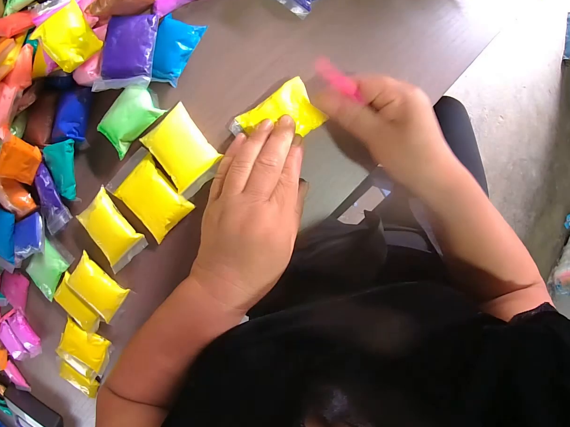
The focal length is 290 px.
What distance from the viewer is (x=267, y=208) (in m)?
0.21

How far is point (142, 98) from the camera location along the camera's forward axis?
0.720ft

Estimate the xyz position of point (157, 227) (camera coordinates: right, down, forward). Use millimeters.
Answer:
(-121, 14, 254)

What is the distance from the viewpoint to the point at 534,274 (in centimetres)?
22.6

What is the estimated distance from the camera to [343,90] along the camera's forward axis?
21.1cm

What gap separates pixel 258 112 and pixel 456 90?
3.223ft

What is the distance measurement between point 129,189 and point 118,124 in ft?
0.20

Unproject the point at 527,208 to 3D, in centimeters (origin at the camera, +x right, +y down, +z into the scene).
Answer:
(119.3, -1.9, 105.8)

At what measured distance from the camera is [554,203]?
1110 millimetres

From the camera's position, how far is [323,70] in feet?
0.69

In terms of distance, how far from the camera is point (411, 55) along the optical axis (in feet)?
0.83

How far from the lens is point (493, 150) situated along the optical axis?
0.96 metres

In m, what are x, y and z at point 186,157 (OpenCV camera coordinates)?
(-0.088, -0.049, 0.245)

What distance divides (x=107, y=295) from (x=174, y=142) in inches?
6.93

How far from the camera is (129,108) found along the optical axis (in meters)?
0.21

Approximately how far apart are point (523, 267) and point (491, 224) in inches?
2.95

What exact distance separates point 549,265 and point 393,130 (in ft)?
5.94
